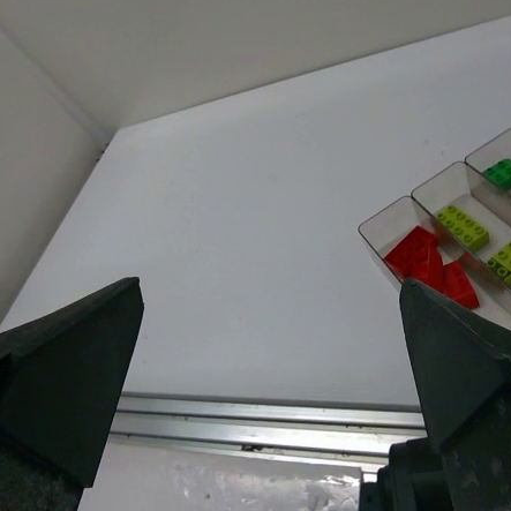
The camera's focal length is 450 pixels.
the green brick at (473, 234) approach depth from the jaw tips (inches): 10.3
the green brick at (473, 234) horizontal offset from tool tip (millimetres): right: 225
